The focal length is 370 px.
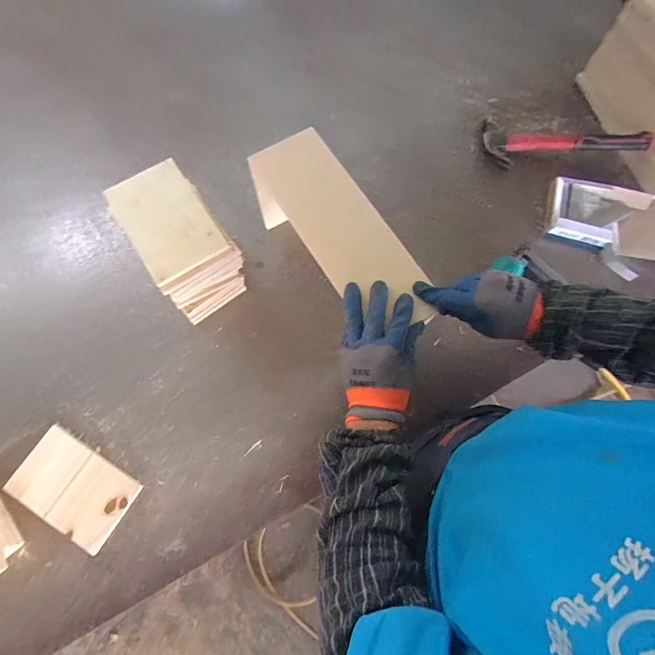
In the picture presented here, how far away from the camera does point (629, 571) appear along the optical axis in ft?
0.626

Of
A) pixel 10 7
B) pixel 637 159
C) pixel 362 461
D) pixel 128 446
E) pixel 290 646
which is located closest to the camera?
pixel 362 461

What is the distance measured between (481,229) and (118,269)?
71.9cm

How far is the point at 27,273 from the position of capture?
0.700 metres

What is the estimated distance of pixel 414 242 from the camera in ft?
2.487

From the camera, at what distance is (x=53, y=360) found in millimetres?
655

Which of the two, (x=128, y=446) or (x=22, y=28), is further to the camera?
(x=22, y=28)

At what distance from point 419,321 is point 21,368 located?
2.240ft

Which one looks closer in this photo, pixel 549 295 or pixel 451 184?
pixel 549 295

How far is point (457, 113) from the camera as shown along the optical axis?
834 mm

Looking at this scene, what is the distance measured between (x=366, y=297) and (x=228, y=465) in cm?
37.0

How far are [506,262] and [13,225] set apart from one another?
956mm

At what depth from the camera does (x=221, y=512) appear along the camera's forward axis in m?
0.604

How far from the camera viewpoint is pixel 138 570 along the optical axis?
578 mm

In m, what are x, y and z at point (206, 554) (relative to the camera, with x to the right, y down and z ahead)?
(-0.192, 0.360, 0.589)

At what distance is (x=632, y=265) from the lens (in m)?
0.742

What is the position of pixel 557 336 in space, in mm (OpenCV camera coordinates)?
(268, 10, 433)

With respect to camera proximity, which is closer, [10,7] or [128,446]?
[128,446]

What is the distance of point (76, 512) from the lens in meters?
0.588

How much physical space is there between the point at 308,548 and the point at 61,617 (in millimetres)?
897

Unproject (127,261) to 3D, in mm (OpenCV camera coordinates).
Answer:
(-382, -126, 709)

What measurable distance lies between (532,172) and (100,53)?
0.929 metres

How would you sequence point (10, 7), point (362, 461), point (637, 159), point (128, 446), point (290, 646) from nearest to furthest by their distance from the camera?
point (362, 461), point (128, 446), point (10, 7), point (637, 159), point (290, 646)
